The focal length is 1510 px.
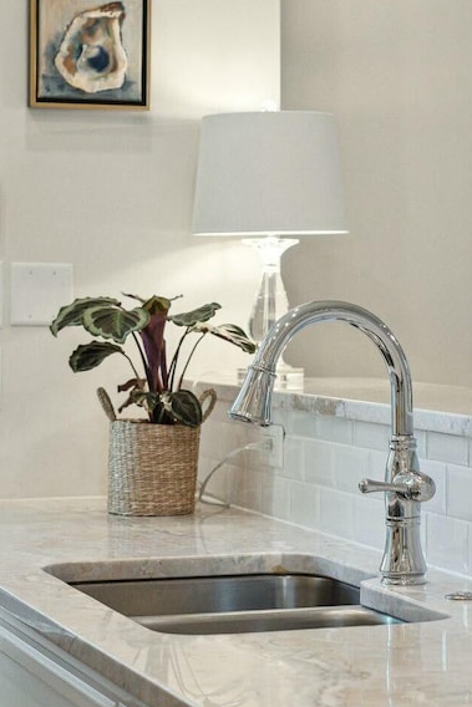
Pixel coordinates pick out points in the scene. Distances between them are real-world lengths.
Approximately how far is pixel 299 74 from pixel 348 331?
57 cm

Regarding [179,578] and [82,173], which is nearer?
[179,578]

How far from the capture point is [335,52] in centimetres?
329

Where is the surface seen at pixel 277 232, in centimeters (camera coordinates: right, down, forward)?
(7, -22, 270)

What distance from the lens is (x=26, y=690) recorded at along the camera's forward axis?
1.89m

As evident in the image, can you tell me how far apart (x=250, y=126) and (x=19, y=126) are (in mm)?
477

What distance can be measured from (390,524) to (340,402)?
1.34 feet

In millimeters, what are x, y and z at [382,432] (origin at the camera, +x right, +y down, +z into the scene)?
(215, 116, 2207)

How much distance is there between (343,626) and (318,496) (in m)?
0.53

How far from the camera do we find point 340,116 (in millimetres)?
3293

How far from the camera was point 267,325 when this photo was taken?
279 centimetres

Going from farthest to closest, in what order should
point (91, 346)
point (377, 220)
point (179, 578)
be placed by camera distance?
point (377, 220), point (91, 346), point (179, 578)

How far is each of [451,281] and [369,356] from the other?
0.27 meters

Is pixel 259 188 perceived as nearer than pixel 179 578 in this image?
No

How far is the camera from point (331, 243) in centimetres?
328

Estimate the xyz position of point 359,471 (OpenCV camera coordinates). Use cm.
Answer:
(19, 18, 228)

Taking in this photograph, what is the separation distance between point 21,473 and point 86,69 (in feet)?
2.59

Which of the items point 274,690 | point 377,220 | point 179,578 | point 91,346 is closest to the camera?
point 274,690

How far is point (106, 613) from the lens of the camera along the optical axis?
1720 mm

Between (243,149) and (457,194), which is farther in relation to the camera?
(457,194)

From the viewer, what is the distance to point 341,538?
232cm

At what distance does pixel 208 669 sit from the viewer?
1434 millimetres

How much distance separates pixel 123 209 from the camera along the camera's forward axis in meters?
2.97
